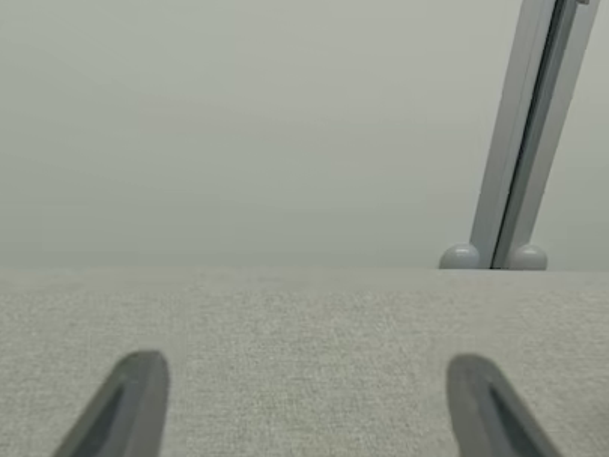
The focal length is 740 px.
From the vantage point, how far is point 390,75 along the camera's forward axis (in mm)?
660

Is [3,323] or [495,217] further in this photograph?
[495,217]

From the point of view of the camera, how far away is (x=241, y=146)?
2.224 feet

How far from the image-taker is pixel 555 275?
416 mm

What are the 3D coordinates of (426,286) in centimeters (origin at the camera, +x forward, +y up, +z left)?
(39.8, -3.1, -6.7)

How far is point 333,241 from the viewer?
28.47 inches

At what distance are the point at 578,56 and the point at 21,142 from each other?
494mm

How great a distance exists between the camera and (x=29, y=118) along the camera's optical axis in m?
0.654

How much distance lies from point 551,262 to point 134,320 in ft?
1.725

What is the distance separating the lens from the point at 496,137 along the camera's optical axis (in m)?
0.694

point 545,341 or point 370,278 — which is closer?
point 545,341

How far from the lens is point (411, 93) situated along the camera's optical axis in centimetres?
66.8

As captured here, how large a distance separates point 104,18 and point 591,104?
1.419 feet

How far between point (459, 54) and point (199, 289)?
1.243 feet

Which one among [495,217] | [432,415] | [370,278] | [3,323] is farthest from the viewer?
[495,217]

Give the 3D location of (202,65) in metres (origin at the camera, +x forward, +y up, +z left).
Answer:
(0.646, 0.136, 0.085)

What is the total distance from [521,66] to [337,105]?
16.6 centimetres

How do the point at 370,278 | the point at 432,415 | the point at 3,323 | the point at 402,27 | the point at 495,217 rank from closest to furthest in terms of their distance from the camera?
the point at 432,415 → the point at 3,323 → the point at 370,278 → the point at 402,27 → the point at 495,217

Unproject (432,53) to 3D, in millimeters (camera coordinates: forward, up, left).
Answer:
(655, 150, -111)

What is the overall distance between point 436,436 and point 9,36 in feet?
1.678

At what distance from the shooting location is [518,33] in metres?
0.656

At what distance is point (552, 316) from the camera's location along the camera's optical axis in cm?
36.9

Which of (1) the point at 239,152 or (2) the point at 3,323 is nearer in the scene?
(2) the point at 3,323
